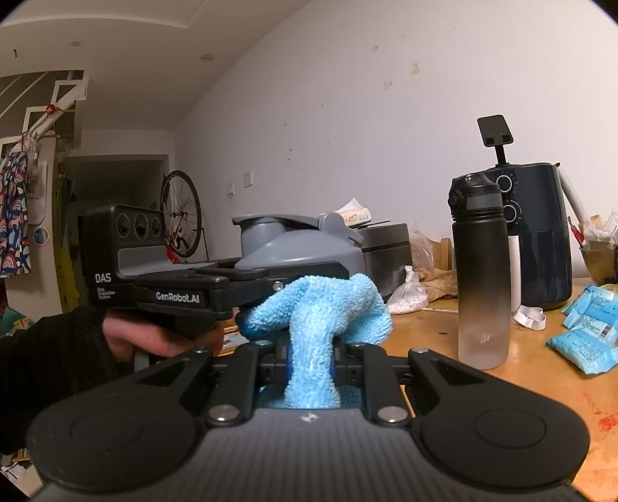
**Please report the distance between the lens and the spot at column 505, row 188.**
around 429 millimetres

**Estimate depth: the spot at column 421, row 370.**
around 76 millimetres

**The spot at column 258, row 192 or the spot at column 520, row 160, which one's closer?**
the spot at column 520, row 160

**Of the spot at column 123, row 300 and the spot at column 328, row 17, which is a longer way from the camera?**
the spot at column 328, row 17

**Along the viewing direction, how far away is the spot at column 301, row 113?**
around 1375 millimetres

